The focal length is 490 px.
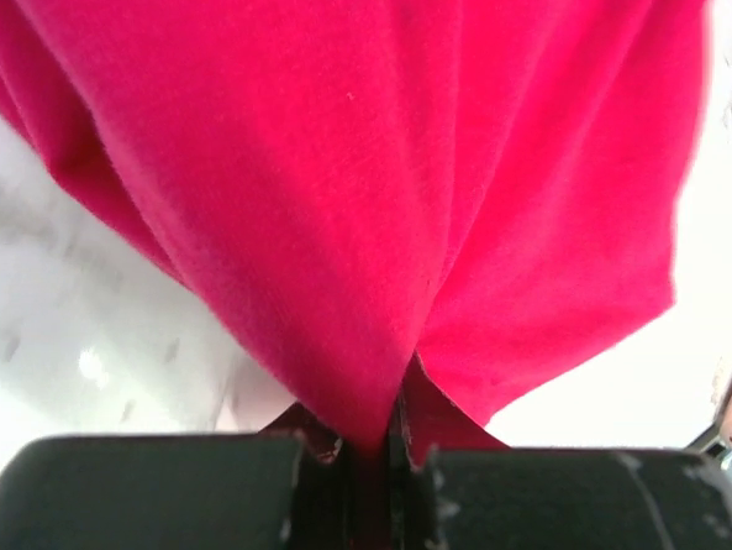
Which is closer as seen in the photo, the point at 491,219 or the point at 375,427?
the point at 375,427

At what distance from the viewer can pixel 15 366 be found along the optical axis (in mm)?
125

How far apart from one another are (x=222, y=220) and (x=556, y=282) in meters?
0.147

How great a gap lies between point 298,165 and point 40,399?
4.01 inches

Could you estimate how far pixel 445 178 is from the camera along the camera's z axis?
0.123 m

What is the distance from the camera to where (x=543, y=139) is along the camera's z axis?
0.160 meters

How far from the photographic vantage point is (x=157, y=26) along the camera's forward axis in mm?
83

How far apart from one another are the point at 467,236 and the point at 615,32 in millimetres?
85

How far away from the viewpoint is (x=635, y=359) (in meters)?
0.313

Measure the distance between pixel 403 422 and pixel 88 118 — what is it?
0.282 feet

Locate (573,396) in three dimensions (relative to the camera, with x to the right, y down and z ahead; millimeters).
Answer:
(127, 74, 290)

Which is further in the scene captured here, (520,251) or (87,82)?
(520,251)

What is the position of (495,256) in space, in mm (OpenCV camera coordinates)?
(45, -6, 166)

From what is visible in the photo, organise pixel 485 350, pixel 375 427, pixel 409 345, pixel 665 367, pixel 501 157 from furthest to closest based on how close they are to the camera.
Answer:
pixel 665 367, pixel 485 350, pixel 501 157, pixel 409 345, pixel 375 427

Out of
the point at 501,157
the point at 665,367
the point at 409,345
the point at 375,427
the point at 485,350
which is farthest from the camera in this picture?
the point at 665,367

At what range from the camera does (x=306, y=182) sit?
0.091 meters

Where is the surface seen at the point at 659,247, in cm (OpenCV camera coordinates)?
(13.0, -1.2, 20.8)

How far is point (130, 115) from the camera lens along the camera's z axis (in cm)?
8.3

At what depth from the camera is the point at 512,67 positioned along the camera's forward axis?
0.136 metres

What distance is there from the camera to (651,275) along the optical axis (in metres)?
0.213

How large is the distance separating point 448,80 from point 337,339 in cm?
7.0

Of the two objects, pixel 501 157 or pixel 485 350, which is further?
pixel 485 350

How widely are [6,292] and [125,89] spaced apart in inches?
2.64
